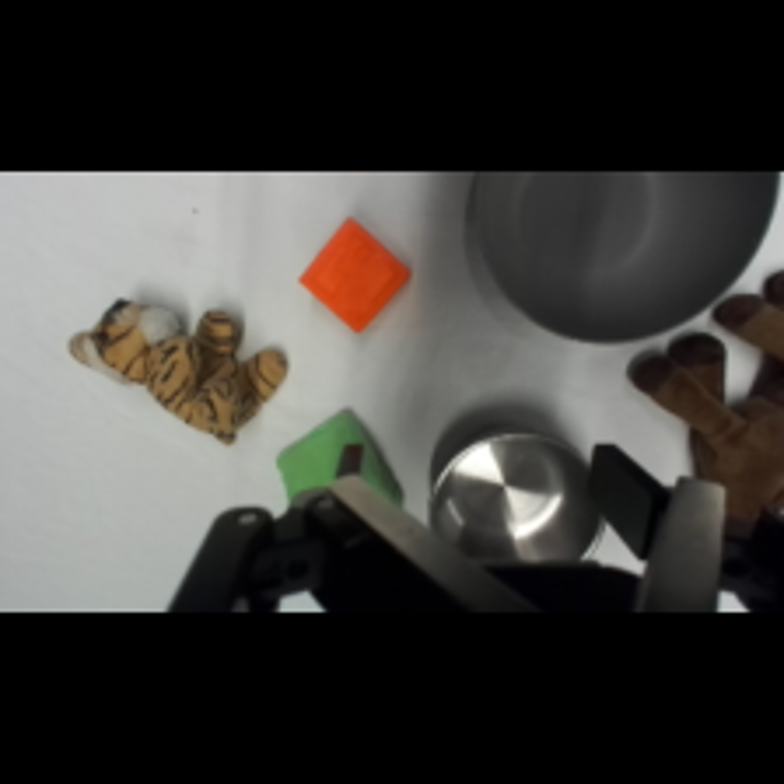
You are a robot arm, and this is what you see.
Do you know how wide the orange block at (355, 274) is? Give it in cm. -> 5.3cm
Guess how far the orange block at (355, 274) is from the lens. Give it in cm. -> 28.5cm
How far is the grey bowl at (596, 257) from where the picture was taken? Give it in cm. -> 31.3cm
